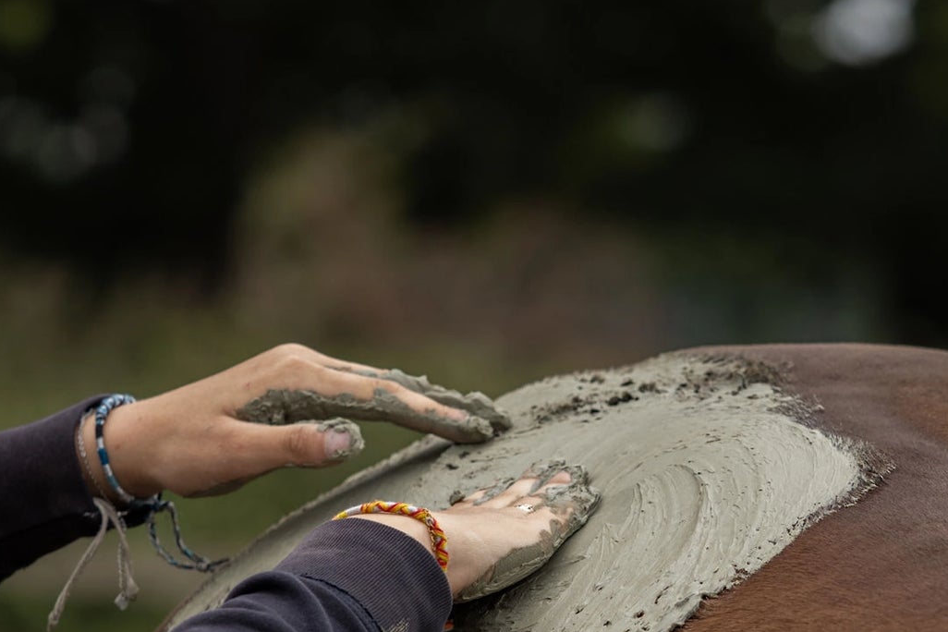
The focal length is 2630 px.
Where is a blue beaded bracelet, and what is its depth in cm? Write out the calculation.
Location: (145, 501)
Endpoints: (93, 409), (190, 569)
Apparent span = √((190 - 93)² + (569 - 409)²) = 187 px
Real span ≈ 9.1 cm
Depth = focal length · real span / apparent span = 2630 · 9.1 / 187 = 128.0 cm
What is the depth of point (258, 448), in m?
1.22
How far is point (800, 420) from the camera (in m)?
1.23
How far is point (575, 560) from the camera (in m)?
1.18
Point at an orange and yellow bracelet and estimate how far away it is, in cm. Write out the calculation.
Location: (409, 514)
Endpoints: (358, 504), (447, 540)
Apparent span = √((447 - 358)² + (540 - 504)²) = 96 px
Real span ≈ 4.1 cm
Depth = focal length · real span / apparent span = 2630 · 4.1 / 96 = 112.3 cm
